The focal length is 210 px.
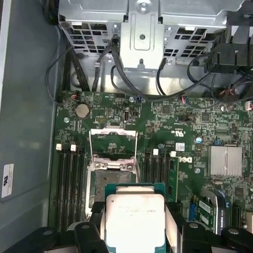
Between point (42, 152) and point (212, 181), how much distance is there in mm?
241

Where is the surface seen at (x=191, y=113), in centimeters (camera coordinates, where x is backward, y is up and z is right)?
(-30.9, 1.9, 9.5)

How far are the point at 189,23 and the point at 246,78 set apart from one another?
0.12 metres

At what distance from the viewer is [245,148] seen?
0.999ft

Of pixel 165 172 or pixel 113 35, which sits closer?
pixel 113 35

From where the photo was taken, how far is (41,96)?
10.26 inches

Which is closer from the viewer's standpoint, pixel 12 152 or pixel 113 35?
pixel 12 152

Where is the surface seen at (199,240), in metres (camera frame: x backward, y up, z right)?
(-0.094, -0.051, 0.033)

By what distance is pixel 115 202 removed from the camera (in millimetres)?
153

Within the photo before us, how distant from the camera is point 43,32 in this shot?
0.840 ft

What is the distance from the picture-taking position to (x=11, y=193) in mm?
202

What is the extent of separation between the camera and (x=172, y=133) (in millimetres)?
307

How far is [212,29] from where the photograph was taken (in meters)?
0.24

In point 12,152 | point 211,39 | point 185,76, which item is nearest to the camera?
point 12,152

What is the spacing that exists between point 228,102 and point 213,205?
0.495 feet

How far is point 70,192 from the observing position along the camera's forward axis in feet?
0.97

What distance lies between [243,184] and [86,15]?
0.31 m
